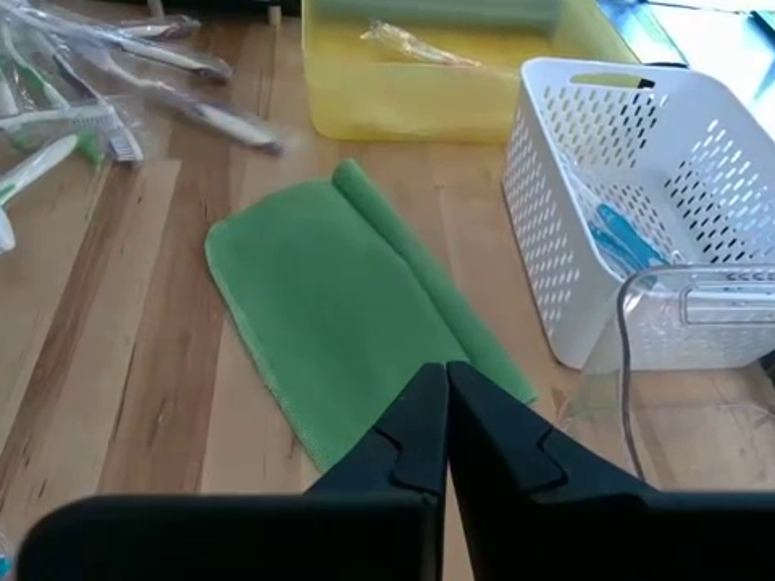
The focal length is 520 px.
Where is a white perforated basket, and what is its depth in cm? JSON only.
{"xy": [670, 150], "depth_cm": 38.5}
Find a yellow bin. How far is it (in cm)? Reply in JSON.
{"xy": [383, 97], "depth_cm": 37.0}
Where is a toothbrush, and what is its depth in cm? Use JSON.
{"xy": [207, 113], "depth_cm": 39.0}
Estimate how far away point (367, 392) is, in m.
0.265
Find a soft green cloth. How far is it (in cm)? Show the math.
Pixel: (351, 309)
Opposite edges: (260, 372), (444, 275)
Apparent span = sqrt((444 - 260)^2 + (372 - 275)^2) = 208 px
True span ≈ 11.5 cm
Distance = focal length * true span / apparent span = 520 * 11.5 / 208 = 28.8 cm
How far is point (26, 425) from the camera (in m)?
0.238
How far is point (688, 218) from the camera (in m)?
0.371
